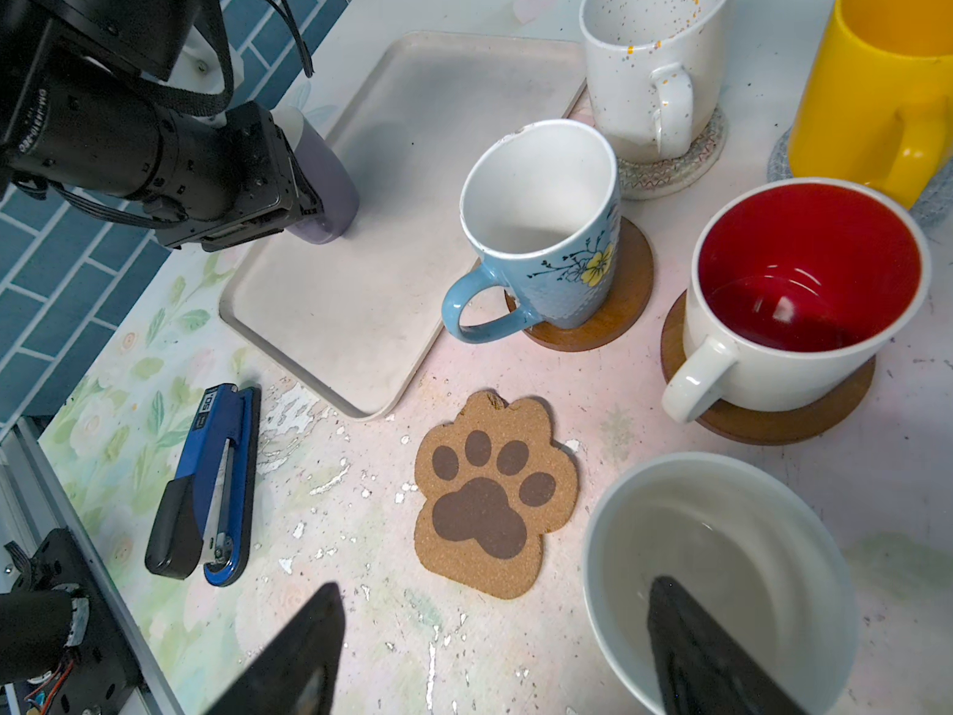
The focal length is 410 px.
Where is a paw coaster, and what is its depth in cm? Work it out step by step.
Position in the image: (495, 479)
Edge pixels: (416, 459), (567, 519)
Size in the image = √((567 - 416)² + (519 - 459)²) = 162 px
Real size ≈ 11.5 cm
Depth = focal length × real size / size in the image = 410 × 11.5 / 162 = 29.1 cm
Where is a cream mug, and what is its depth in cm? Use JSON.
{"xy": [641, 27], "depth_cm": 30.0}
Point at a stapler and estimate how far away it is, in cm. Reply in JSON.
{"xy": [205, 507], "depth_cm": 32.1}
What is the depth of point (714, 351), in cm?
18.9
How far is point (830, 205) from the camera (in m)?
0.19
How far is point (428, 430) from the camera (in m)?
0.32
